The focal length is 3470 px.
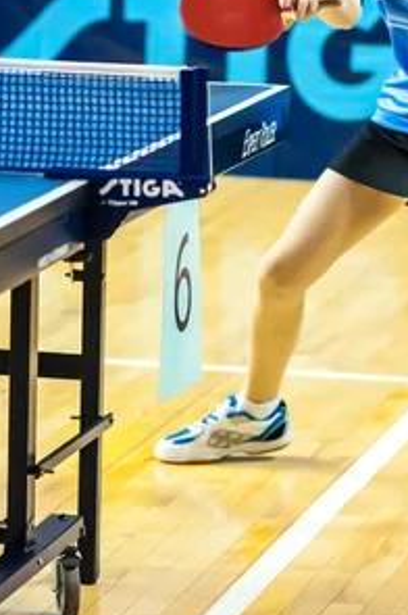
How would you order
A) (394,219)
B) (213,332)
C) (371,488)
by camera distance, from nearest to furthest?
(371,488)
(213,332)
(394,219)

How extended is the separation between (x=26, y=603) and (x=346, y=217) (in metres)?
1.25

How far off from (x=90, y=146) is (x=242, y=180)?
713cm

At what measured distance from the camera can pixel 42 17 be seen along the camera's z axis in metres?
13.5

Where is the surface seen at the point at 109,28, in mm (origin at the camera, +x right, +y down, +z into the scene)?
(-364, -1071, 13315)

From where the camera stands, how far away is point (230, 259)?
11.5m

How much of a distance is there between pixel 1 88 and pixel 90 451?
78cm

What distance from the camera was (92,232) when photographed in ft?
20.1

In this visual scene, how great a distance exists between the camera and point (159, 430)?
868cm

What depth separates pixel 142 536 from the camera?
7.46 m

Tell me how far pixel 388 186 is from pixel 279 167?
612 cm

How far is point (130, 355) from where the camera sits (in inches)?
383

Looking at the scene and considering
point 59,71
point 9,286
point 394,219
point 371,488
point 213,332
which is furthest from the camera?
point 394,219

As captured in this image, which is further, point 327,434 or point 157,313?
point 157,313

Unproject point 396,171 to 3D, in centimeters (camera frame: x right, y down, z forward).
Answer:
(41, -29, 739)

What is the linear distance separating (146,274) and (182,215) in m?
3.62

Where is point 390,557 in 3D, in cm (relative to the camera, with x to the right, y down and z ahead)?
(39, 52, 729)

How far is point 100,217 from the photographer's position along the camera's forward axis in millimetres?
6118

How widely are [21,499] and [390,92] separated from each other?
1594 millimetres

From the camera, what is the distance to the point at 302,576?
7.09m

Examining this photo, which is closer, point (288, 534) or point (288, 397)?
point (288, 534)

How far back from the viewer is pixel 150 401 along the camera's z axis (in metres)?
9.08

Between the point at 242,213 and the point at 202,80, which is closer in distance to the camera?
the point at 202,80
